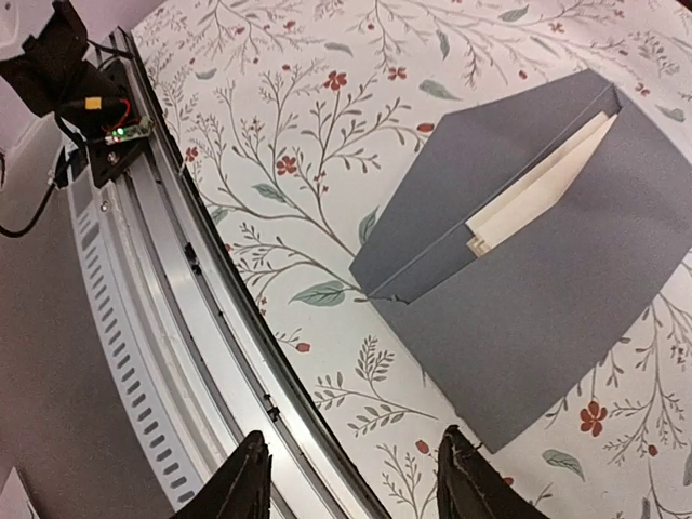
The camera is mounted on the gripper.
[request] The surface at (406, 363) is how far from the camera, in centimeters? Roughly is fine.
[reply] Measured from the camera, the surface at (406, 363) is 19 cm away.
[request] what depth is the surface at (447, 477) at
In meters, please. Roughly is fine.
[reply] From the lens, the surface at (447, 477) is about 0.09 m away.
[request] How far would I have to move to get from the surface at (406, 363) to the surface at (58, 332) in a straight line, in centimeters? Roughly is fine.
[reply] Between the surface at (406, 363) and the surface at (58, 332), the distance is 31 cm.
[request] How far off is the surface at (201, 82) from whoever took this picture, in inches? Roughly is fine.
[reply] The distance from the camera to the surface at (201, 82) is 12 in.
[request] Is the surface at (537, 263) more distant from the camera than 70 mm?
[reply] Yes.
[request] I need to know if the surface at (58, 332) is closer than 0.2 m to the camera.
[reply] No.
